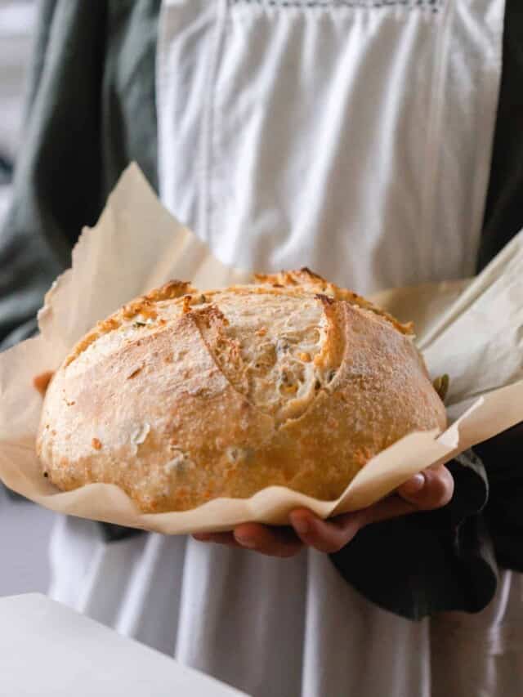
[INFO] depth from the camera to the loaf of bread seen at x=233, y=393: 72 centimetres.
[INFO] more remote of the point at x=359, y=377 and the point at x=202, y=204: The point at x=202, y=204.
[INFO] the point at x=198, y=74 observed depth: 100 centimetres.
